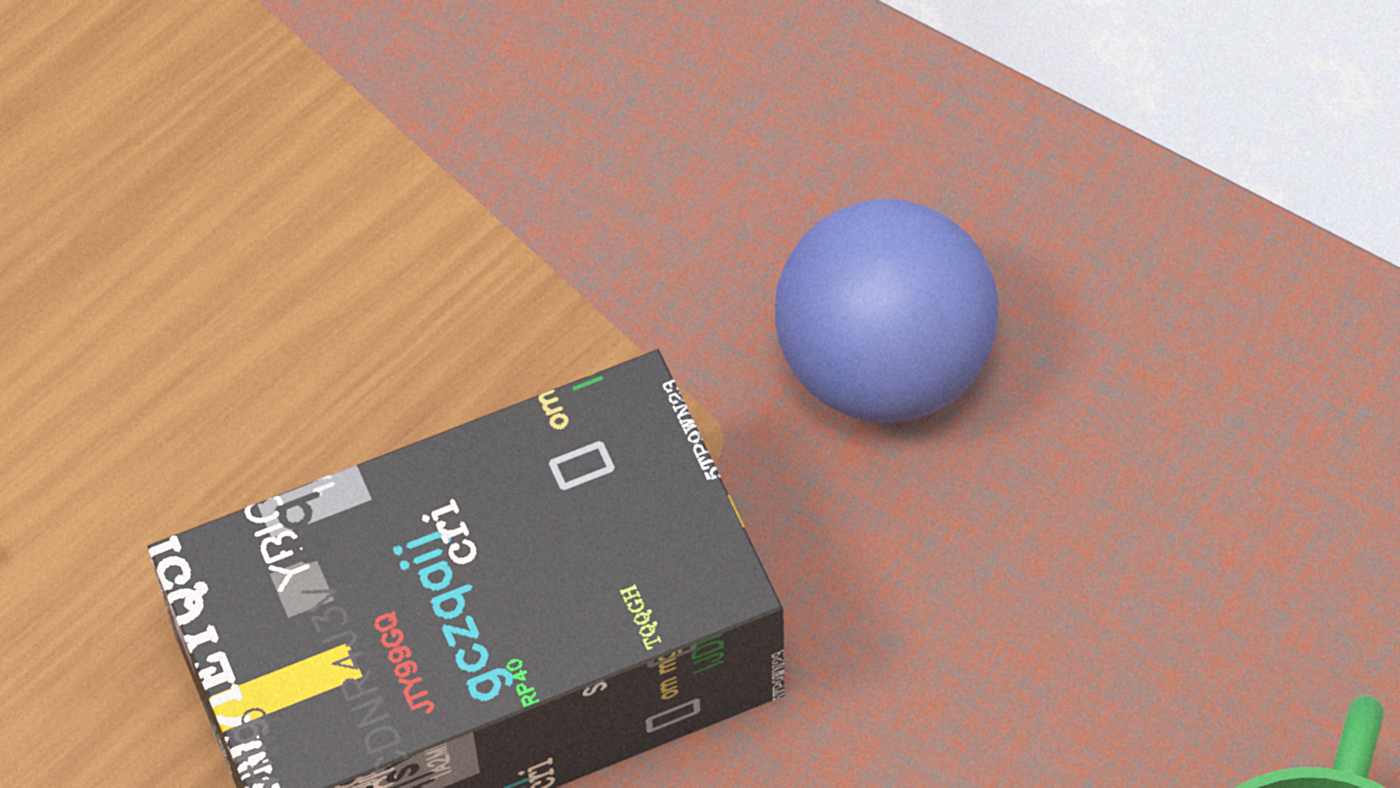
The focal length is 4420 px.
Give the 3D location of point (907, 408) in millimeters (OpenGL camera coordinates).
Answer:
(61, -4, -1303)

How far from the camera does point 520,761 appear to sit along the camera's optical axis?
1.26 m

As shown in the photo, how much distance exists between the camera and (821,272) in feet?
4.25

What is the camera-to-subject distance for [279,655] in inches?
48.76

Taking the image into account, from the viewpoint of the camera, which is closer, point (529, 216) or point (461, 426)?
point (461, 426)

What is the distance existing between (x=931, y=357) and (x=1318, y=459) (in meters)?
0.13

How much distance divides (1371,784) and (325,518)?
0.993 ft

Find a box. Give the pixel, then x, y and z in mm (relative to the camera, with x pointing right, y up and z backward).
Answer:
(482, 602), at (-61, -59, -1245)

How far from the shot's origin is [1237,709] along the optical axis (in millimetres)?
1293

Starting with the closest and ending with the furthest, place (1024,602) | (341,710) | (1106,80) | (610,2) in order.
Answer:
(341,710) → (1024,602) → (610,2) → (1106,80)

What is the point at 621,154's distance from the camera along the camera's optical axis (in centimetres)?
138.4

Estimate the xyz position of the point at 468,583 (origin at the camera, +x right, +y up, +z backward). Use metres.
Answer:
(-0.065, -0.053, -1.248)

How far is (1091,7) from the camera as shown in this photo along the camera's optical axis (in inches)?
94.49

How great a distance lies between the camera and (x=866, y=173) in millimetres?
1379

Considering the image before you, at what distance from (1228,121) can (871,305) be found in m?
1.11

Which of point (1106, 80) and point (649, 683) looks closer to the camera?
point (649, 683)

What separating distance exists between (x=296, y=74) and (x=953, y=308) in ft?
0.79

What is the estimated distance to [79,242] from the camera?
4.507 feet
